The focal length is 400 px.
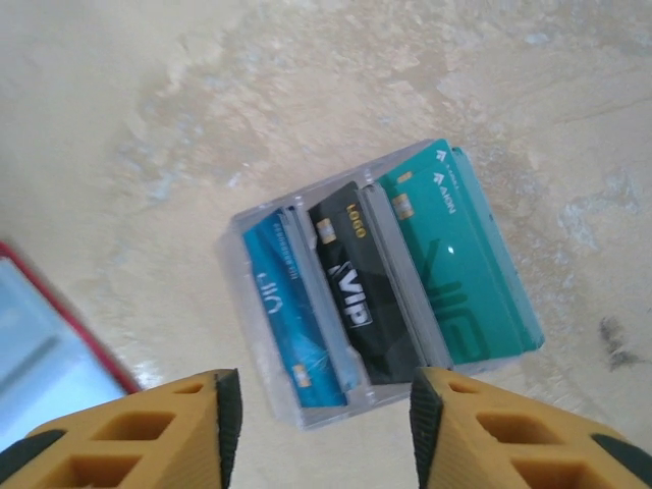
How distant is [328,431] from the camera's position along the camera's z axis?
0.719ft

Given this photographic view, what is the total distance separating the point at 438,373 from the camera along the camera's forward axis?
0.09 metres

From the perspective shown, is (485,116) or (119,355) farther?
(485,116)

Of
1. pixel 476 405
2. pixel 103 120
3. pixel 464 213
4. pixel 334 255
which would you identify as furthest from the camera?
pixel 103 120

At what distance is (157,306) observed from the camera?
225 millimetres

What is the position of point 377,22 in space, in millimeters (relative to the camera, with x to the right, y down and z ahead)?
(35, -142, 258)

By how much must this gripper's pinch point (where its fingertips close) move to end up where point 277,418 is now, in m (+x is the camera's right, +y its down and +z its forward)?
(-0.026, 0.062, 0.125)

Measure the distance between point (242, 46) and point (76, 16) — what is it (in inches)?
4.17

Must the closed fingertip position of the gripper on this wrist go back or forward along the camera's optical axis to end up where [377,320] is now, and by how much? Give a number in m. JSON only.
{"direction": "forward", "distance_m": 0.084}

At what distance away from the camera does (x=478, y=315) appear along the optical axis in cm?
16.8

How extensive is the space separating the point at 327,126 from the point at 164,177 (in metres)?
0.10

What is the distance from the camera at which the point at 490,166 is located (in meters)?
0.25

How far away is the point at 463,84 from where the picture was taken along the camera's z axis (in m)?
0.25

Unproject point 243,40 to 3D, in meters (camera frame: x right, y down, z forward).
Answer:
(-0.050, -0.128, 0.252)

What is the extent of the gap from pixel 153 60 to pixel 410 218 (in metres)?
0.19

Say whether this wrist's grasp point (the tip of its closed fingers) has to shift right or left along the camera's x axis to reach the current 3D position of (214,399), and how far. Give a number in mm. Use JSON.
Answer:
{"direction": "left", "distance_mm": 22}

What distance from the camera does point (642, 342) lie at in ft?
0.77

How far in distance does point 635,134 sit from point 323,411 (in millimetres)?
256

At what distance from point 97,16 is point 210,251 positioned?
0.17m

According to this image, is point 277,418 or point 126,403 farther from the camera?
point 277,418

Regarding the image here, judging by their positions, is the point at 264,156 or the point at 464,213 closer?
the point at 464,213

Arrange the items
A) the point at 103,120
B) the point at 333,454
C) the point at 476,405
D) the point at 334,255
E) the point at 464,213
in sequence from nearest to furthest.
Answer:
the point at 476,405 → the point at 464,213 → the point at 334,255 → the point at 333,454 → the point at 103,120

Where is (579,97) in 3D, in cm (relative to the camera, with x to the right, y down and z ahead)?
(16.4, -9.3, 25.6)

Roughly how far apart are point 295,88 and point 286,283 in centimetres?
12.9

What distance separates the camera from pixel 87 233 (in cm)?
23.0

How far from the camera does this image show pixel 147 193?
23.5 centimetres

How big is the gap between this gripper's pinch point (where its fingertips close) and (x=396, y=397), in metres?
0.09
